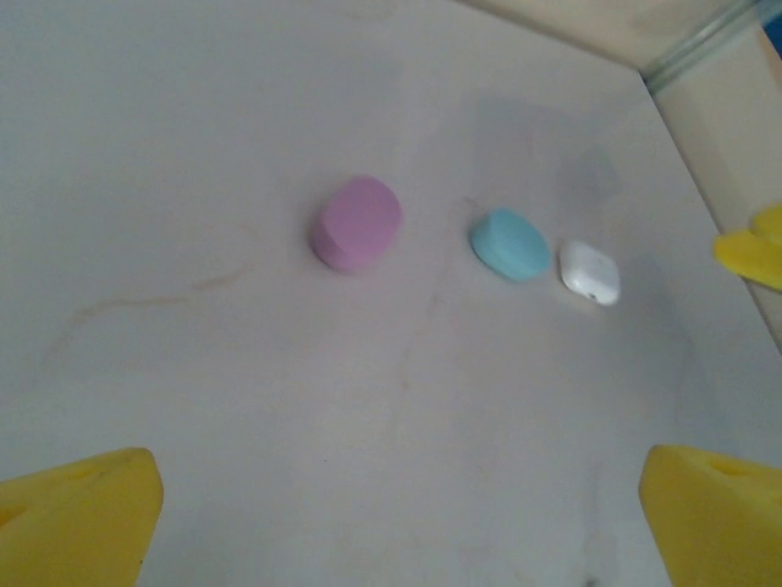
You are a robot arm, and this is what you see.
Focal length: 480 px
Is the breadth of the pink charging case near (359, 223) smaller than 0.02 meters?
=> No
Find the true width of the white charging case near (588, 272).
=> Roughly 0.06 meters
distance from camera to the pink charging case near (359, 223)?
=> Roughly 0.26 meters
